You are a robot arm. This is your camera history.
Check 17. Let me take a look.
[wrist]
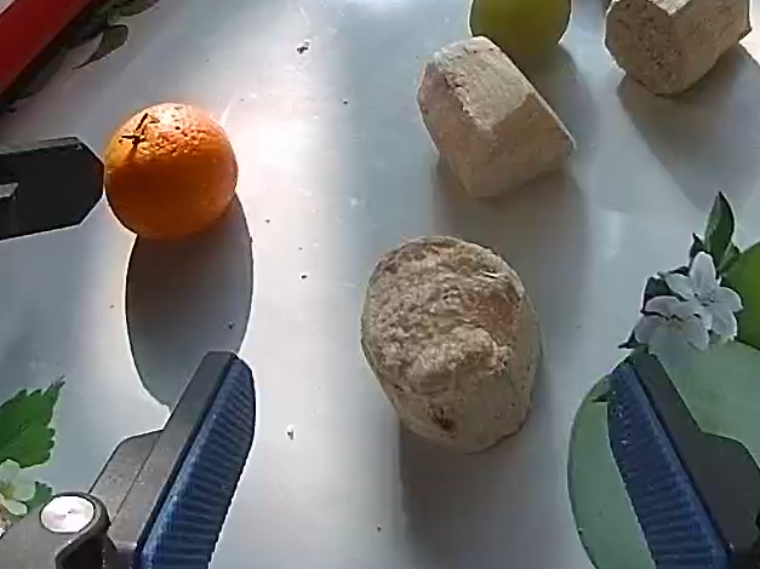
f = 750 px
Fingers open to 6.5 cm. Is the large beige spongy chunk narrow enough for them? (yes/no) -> Yes
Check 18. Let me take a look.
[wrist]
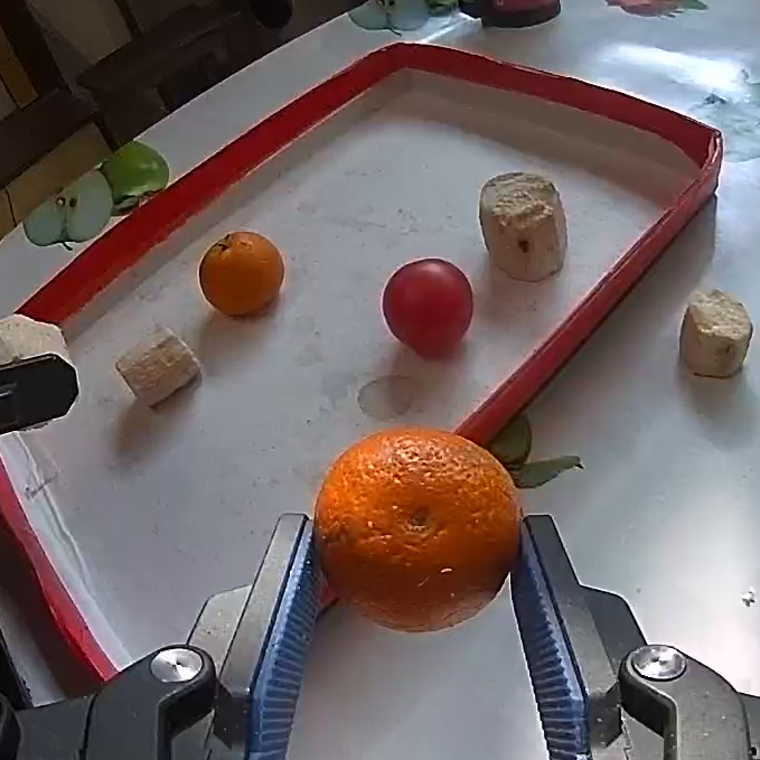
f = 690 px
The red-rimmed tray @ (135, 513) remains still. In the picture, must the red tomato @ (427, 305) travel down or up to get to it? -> Down
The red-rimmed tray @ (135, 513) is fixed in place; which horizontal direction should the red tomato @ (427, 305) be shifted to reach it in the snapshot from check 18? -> Left
